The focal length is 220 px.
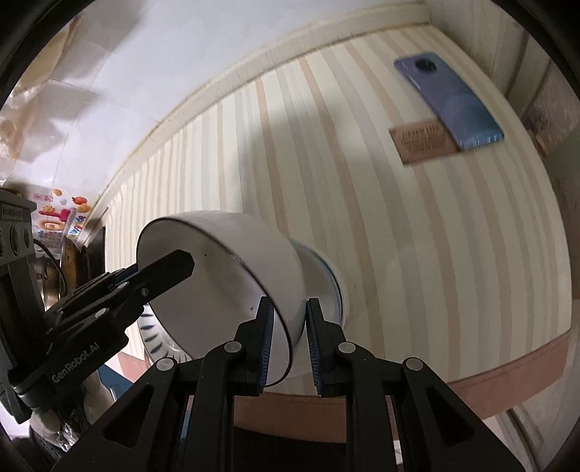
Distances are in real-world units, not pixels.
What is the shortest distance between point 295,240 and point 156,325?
0.283 m

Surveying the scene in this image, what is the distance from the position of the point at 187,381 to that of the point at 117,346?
4.2 centimetres

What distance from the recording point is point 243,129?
0.295 meters

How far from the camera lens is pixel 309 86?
0.829 feet

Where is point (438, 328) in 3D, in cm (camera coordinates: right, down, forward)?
(14.0, 7.7, 16.8)

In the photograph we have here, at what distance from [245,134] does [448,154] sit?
10.41 inches

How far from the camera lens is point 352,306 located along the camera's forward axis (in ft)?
0.685

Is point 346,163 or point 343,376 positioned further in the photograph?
point 346,163

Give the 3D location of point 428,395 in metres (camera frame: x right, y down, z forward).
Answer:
(0.046, 0.049, 0.051)

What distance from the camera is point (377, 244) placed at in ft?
0.668

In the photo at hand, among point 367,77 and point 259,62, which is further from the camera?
point 259,62

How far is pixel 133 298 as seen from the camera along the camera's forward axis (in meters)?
0.095

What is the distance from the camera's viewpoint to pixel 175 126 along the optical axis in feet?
1.198

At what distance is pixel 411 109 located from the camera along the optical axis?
192mm

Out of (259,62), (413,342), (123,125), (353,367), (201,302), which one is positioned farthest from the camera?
(123,125)

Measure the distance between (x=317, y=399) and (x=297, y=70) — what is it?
1.453 ft

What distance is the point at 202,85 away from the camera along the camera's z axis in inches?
11.74

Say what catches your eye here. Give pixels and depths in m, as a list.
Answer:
- blue phone (450, 102): 0.164 m
